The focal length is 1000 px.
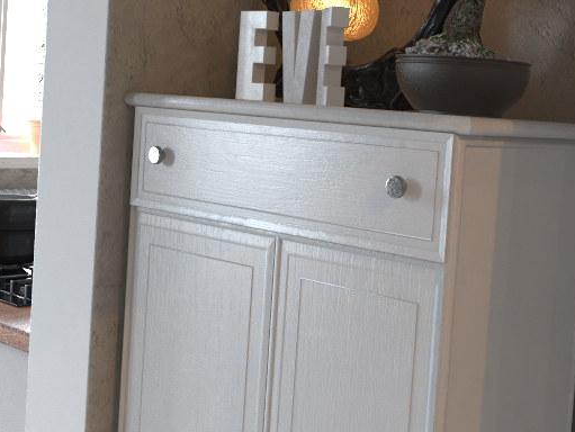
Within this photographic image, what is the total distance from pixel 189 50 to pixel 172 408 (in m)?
0.58

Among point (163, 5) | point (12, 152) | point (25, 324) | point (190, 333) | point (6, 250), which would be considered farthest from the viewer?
point (12, 152)

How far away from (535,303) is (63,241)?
78 cm

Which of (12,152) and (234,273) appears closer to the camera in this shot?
(234,273)

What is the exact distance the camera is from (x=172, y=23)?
5.43 feet

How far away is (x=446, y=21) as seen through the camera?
137cm

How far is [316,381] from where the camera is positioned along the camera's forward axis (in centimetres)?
135

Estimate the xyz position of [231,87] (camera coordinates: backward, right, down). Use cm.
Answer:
(-176, -10, -23)

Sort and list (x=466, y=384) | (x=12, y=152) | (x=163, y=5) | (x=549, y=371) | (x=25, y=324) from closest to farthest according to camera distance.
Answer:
(x=466, y=384) → (x=549, y=371) → (x=163, y=5) → (x=25, y=324) → (x=12, y=152)

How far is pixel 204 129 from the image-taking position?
1485 mm

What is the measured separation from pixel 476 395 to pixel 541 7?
0.65 meters

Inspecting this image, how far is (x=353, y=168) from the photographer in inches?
50.5

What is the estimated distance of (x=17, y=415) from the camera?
6.20 ft

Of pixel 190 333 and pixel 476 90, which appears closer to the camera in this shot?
pixel 476 90

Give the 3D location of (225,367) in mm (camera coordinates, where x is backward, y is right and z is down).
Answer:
(-1478, -88, 218)

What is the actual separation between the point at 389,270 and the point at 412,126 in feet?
0.61

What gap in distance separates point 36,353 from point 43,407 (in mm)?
90

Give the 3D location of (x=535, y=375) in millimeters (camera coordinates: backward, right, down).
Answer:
(-1359, 341, 220)

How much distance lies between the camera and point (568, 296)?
4.60 ft

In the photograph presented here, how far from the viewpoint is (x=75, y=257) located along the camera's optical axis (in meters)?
1.65

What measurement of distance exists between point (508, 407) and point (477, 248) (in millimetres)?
243

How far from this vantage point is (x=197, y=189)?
1.50m

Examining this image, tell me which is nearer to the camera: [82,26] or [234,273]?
[234,273]
